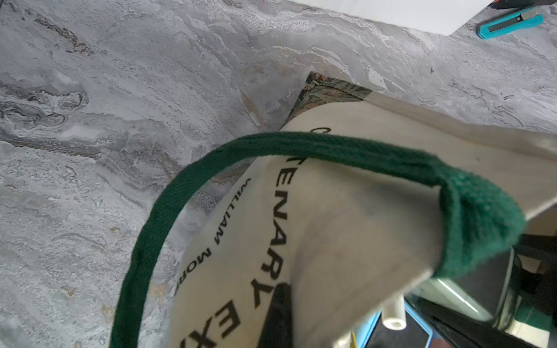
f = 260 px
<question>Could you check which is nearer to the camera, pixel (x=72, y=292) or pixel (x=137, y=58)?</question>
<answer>Pixel (x=72, y=292)</answer>
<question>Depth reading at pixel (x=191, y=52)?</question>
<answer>0.319 m</answer>
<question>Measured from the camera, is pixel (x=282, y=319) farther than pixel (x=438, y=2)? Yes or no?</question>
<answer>No</answer>
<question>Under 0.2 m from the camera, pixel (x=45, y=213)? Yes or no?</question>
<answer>No</answer>
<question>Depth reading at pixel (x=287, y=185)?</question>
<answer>0.118 m</answer>
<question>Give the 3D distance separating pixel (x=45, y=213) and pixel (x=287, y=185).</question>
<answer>0.280 m</answer>
